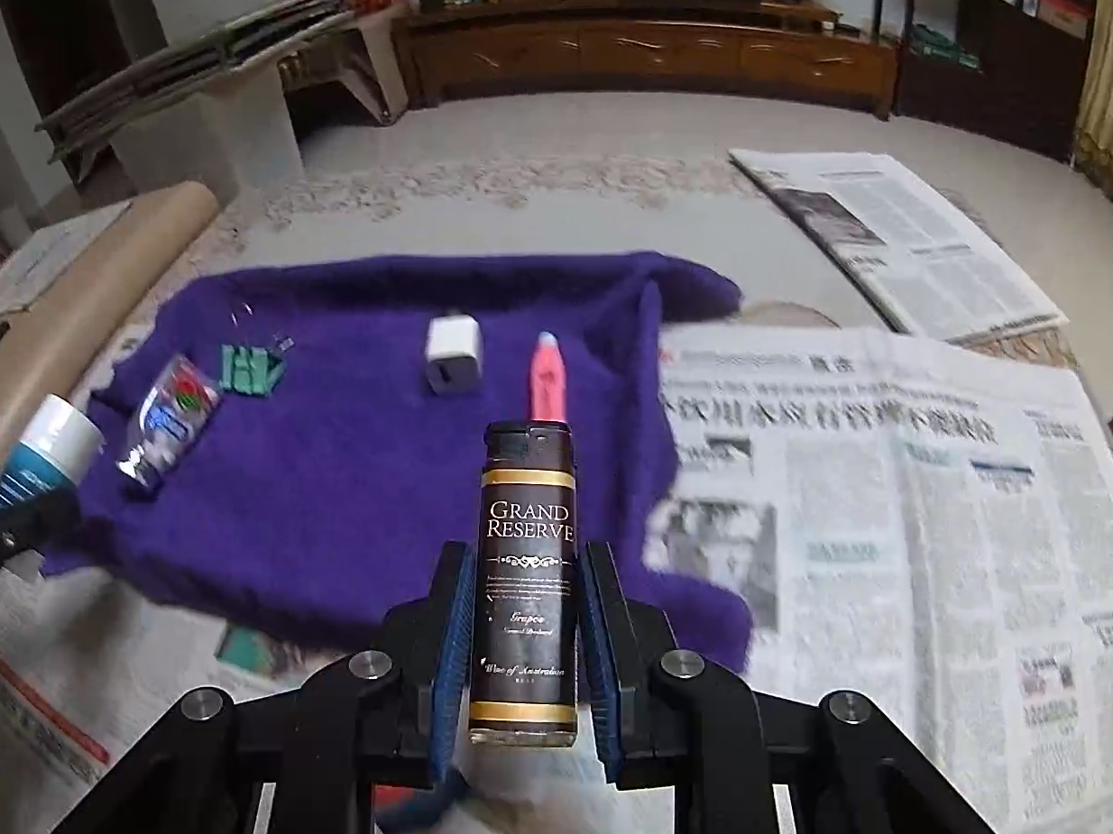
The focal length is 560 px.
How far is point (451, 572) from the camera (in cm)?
10.3
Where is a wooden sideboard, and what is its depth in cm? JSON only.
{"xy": [696, 41], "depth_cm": 150.9}
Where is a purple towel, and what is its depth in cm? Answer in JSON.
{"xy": [311, 508], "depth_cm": 25.0}
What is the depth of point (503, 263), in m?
0.303
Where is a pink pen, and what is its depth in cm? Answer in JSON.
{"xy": [547, 370], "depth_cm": 27.1}
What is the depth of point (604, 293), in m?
0.293
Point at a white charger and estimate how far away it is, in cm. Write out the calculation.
Pixel: (451, 350)
Opposite edges: (453, 315), (453, 392)
Size in pixels = 392 − 315 = 77 px
Real size ≈ 4.0 cm
Depth = focal length × real size ÷ size in pixels = 560 × 4.0 ÷ 77 = 29.1 cm
